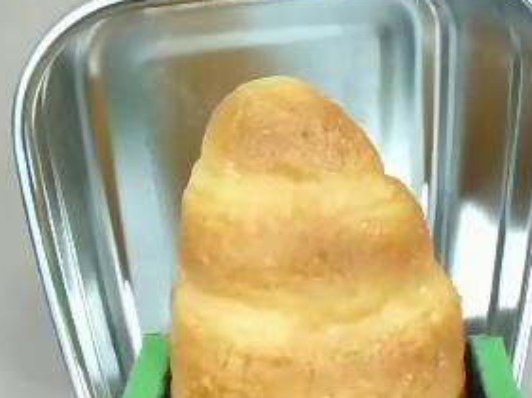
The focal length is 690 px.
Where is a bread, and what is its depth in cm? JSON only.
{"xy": [315, 311], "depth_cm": 11.0}
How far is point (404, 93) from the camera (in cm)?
20.8
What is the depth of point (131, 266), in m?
0.208
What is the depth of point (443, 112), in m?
0.208
